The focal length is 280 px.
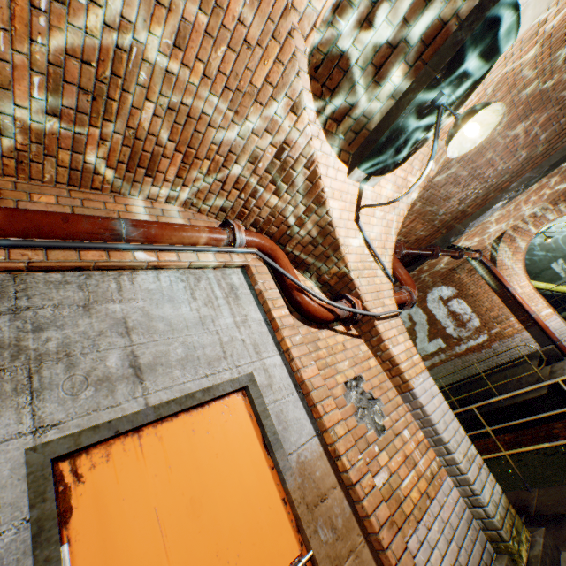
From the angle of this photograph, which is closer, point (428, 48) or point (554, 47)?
point (428, 48)

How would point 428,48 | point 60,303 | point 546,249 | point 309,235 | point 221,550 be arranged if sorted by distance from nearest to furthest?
1. point 221,550
2. point 60,303
3. point 428,48
4. point 309,235
5. point 546,249

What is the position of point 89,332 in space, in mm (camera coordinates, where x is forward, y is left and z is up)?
(1668, 1139, -295)

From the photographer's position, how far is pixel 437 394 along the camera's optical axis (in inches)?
124

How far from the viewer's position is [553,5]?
258 cm

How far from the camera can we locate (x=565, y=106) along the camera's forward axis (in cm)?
454

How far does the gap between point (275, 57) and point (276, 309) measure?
1.93 metres

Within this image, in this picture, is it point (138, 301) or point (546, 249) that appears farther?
point (546, 249)

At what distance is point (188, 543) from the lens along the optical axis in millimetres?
1395

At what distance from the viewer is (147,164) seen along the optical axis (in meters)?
2.38

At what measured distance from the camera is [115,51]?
67.1 inches

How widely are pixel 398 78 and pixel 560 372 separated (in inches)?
367

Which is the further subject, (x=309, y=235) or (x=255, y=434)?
(x=309, y=235)

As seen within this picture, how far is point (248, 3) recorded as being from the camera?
1.76 metres

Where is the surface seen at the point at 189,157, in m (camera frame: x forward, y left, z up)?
(2.46, 0.81, 1.09)

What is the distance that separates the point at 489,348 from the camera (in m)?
10.4

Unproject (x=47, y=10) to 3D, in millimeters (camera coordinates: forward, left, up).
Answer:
(1455, 1212, 1403)

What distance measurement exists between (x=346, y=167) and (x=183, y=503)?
298cm

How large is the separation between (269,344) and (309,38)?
7.54ft

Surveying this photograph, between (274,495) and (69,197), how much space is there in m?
2.60

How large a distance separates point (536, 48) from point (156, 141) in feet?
13.8

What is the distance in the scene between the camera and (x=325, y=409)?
2.21 m

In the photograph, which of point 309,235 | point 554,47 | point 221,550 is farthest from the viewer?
point 554,47
